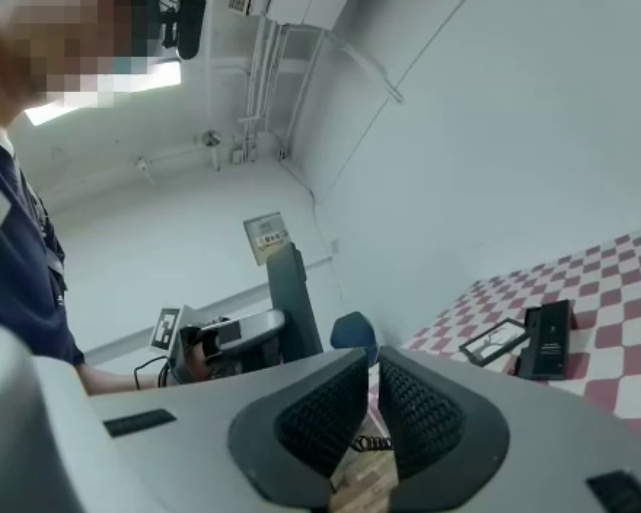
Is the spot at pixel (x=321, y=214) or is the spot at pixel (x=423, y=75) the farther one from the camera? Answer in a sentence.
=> That's the spot at pixel (x=321, y=214).
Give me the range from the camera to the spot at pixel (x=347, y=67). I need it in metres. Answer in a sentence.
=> The camera is 1.47 metres from the spot at pixel (x=347, y=67).
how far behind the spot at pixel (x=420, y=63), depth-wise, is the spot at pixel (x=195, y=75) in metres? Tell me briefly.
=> 0.66 metres, approximately.
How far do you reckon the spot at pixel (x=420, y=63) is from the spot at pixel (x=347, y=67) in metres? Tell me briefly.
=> approx 0.77 metres
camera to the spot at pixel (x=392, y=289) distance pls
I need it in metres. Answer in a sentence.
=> The depth is 2.00 metres.
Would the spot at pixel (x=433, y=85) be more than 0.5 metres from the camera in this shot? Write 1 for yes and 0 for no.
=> 1
